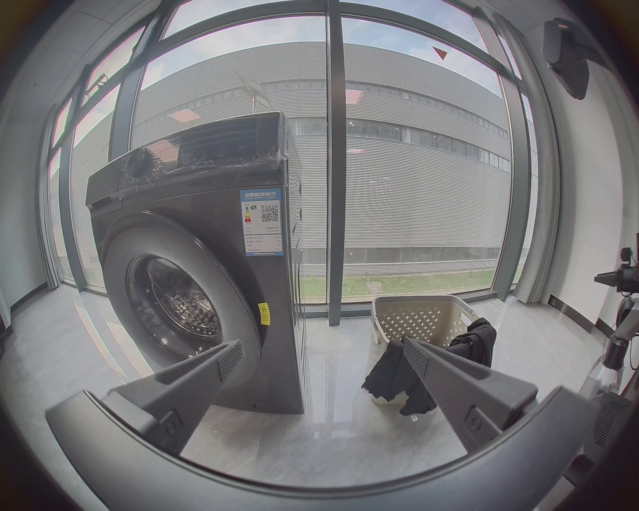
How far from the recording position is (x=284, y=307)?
31.6 cm

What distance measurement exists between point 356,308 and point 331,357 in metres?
0.38

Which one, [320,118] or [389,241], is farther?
[389,241]

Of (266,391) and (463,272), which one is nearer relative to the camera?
(266,391)

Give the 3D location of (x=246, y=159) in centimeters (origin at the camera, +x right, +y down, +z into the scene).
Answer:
(-10.8, -14.2, 22.5)

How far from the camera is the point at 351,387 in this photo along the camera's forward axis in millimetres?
581

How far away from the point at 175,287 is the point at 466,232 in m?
1.54

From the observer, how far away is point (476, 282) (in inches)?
43.39

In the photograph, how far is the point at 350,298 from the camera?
3.549 feet

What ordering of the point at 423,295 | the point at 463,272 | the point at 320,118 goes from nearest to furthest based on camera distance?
the point at 423,295 < the point at 320,118 < the point at 463,272

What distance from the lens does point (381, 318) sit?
627mm

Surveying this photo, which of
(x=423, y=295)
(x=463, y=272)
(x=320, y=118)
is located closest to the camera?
(x=423, y=295)

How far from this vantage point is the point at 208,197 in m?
0.24

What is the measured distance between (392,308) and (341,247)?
0.36 metres

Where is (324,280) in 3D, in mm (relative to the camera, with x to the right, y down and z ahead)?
(30, 150, 1012)

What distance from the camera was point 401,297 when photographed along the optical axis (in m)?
0.60

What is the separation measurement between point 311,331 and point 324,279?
0.30 meters

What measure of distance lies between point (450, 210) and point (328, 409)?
123.2 centimetres

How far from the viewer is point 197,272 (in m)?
0.26

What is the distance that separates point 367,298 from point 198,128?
3.728ft

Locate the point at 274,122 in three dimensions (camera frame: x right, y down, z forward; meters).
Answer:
(-0.068, -0.204, 0.220)

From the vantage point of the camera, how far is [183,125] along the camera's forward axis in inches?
27.56

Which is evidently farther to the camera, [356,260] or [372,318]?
[356,260]
